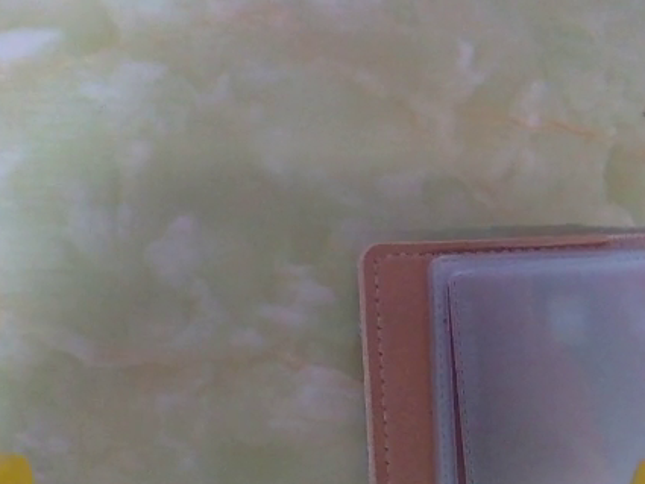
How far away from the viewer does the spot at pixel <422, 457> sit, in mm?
133 millimetres

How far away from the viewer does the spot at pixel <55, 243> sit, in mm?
134 millimetres

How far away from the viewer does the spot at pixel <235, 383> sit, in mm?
133 millimetres

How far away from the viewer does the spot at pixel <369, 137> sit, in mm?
143 millimetres

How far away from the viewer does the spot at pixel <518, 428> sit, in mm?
133 millimetres

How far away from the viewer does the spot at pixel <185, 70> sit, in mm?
142 millimetres

